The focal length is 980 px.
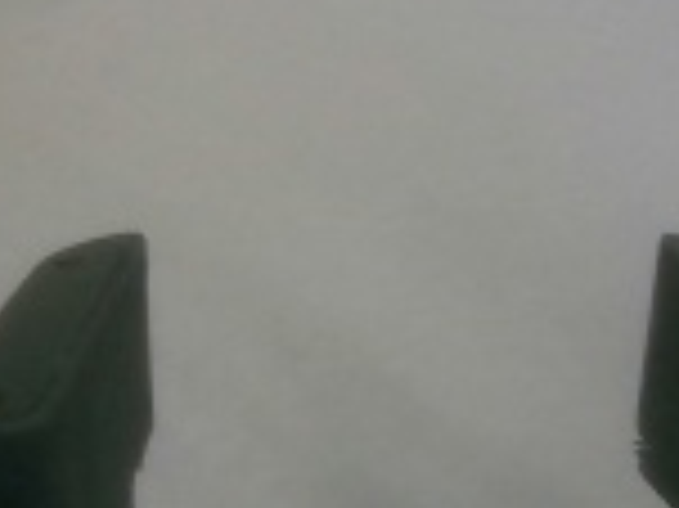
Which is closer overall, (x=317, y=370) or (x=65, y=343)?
(x=65, y=343)

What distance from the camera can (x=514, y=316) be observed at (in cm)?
17.0

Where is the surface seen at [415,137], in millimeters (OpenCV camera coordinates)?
(15, -24, 199)

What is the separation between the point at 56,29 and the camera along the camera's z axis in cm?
22.6

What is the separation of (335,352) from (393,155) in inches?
1.87

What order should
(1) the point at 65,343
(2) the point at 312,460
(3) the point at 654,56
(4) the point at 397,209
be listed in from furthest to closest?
(3) the point at 654,56 > (4) the point at 397,209 > (2) the point at 312,460 > (1) the point at 65,343

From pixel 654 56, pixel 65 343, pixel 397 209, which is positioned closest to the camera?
pixel 65 343

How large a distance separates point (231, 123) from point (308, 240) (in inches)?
1.43

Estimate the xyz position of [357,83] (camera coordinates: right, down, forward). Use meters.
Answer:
(0.004, -0.037, 0.209)

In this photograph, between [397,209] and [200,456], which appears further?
[397,209]

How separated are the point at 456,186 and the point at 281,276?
0.128 feet

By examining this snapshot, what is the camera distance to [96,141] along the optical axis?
0.202 m

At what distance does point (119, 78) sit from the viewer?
8.44 inches

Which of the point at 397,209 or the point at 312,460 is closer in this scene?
the point at 312,460

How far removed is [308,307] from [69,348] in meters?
0.098

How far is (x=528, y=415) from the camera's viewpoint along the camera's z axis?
0.519 feet

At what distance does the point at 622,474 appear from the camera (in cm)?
15.1

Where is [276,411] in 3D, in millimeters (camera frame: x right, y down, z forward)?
(-10, 26, 161)

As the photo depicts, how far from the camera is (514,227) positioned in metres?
0.183

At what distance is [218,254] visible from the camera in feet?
0.598

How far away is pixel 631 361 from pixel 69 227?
0.106 metres

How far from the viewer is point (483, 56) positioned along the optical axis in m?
0.213
